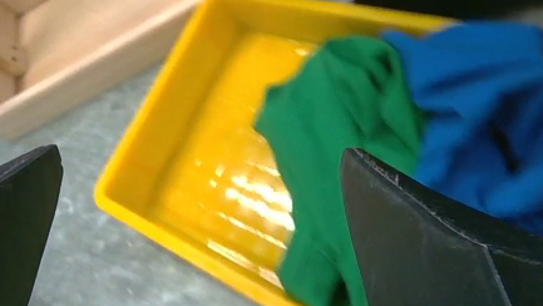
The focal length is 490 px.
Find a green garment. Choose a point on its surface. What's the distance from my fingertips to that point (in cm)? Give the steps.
Where the fingertips would meet: at (197, 160), depth: about 14.9 cm
Green garment: at (349, 100), depth: about 35.4 cm
Ahead = object depth - fingertip depth = 35.4 - 14.9 = 20.5 cm
Right of the fingertips: about 10.1 cm
Down from the fingertips: about -1.7 cm
Distance = sqrt(ahead^2 + right^2 + down^2) = sqrt(20.5^2 + 10.1^2 + (-1.7)^2) = 22.9 cm
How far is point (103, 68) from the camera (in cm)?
56.4
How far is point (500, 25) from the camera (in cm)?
32.6
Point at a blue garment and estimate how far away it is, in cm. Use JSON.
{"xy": [511, 102], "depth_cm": 29.7}
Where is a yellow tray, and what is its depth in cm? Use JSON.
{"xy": [189, 177], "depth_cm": 48.3}
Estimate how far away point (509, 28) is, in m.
0.320
